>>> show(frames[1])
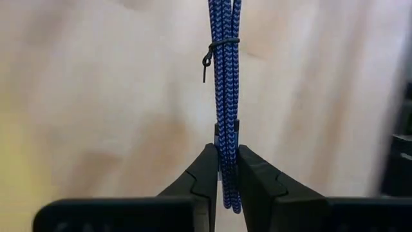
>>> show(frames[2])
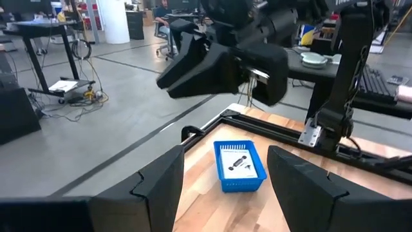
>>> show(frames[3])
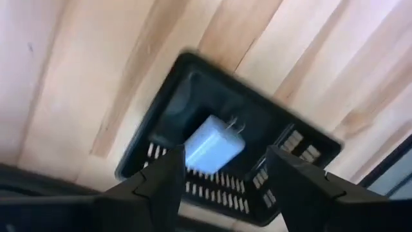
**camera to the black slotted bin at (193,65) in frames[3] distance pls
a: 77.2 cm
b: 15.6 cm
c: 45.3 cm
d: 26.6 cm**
b

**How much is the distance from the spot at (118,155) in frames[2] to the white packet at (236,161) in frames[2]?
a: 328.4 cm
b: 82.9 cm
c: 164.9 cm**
c

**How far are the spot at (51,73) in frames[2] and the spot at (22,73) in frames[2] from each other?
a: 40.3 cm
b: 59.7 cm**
a

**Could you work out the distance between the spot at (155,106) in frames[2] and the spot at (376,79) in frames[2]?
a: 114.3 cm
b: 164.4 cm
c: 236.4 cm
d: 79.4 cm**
c

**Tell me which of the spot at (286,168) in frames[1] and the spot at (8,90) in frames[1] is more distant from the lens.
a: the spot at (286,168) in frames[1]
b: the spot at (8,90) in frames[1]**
a

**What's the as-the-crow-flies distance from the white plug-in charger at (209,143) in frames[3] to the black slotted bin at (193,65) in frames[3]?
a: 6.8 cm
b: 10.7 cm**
a

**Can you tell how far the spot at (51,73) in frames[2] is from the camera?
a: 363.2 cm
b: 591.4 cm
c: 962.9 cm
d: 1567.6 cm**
a

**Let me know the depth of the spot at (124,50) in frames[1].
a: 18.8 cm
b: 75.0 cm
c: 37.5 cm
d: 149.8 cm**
a

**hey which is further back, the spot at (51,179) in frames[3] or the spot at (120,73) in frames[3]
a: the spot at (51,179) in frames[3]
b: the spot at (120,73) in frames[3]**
a

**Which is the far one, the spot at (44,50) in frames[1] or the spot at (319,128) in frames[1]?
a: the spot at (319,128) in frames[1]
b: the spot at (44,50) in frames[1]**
a

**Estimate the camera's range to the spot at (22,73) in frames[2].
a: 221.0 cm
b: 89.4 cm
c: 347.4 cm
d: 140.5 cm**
c

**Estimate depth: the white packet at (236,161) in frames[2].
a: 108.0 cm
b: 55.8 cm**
b

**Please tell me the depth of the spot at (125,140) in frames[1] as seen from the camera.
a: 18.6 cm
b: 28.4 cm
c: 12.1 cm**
a

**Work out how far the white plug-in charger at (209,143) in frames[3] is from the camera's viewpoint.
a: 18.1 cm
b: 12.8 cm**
a

